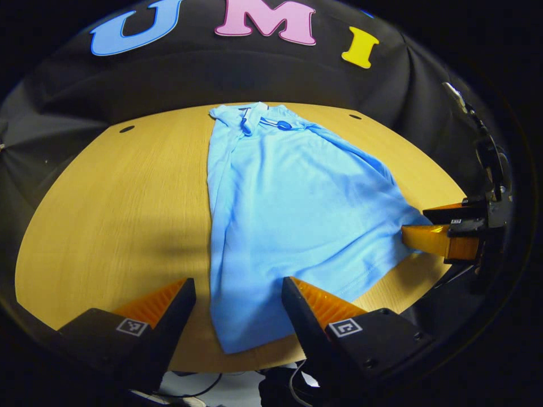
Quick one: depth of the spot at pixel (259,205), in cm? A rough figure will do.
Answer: roughly 21 cm
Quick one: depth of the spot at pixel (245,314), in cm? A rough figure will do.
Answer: roughly 12 cm
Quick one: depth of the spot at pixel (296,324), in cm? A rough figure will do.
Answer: roughly 10 cm
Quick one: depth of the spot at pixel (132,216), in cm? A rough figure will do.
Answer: roughly 18 cm
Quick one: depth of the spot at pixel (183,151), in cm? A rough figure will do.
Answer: roughly 29 cm
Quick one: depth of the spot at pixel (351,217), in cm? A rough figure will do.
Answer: roughly 21 cm
